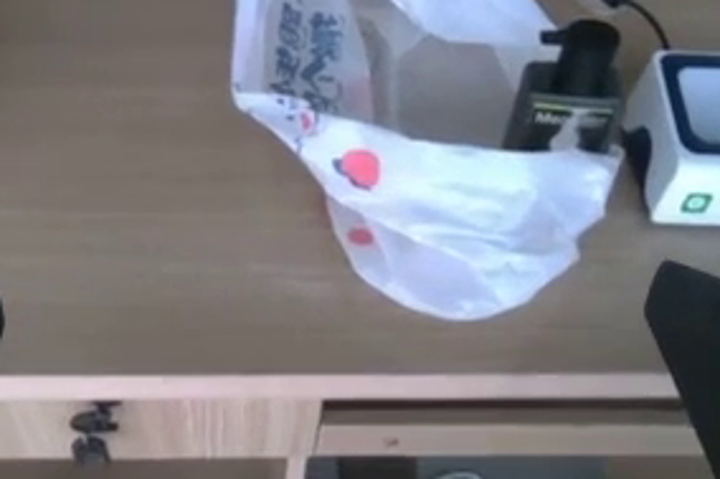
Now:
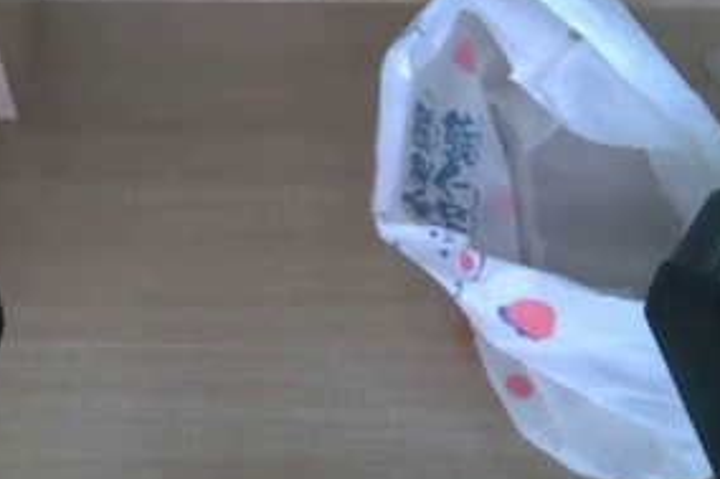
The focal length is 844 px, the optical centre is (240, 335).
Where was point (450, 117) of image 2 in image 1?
[316, 18]
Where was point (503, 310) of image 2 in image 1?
[337, 162]
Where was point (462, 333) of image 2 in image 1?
[320, 201]
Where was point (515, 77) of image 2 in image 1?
out of view
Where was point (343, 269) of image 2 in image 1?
[221, 154]
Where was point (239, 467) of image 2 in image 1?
[113, 310]
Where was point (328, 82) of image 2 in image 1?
[222, 3]
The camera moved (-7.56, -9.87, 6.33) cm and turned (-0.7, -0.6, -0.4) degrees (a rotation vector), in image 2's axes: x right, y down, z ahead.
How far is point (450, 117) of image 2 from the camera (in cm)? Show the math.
In image 1: (316, 18)
Lens distortion: small
Without the rotation = (316, 18) rotated by (0.7, 0.6, 0.4) degrees = (328, 6)
Disparity in x = 328 - 450 = -122 px
Pixels from centre = 328 - 240 = 88 px
Depth = (focal length * move right - pixels from centre * move ahead) / disparity = (844 * (-7.56) - 88 * 6.33) / (-122) = (-6380.64 - 557.04) / (-122) = -6937.68 / (-122) = 56.9 cm
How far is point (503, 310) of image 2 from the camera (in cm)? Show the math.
In image 1: (337, 162)
Lens distortion: small
Without the rotation = (337, 162) rotated by (0.7, 0.6, 0.4) degrees = (347, 152)
Disparity in y = 152 - 310 = -158 px
Pixels from centre = 152 - 335 = -183 px
Depth = (focal length * move down - pixels from centre * move ahead) / disparity = (844 * (-9.87) - (-183) * 6.33) / (-158) = (-8330.28 - (-1158.39)) / (-158) = -7171.89 / (-158) = 45.4 cm
